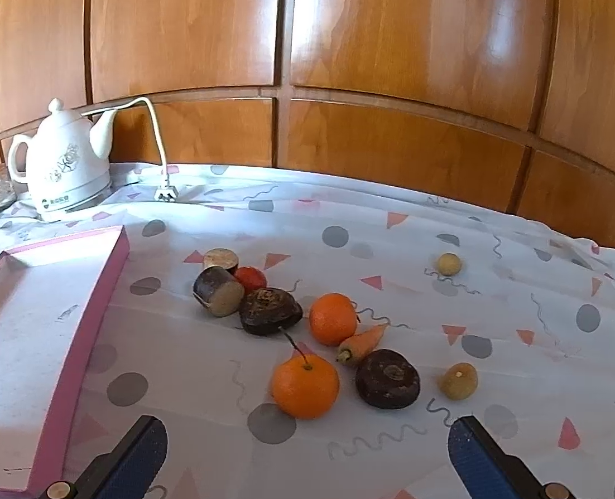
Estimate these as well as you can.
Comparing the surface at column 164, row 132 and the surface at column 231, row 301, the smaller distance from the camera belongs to the surface at column 231, row 301.
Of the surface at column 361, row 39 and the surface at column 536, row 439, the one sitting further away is the surface at column 361, row 39.
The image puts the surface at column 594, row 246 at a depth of 16.2 inches.
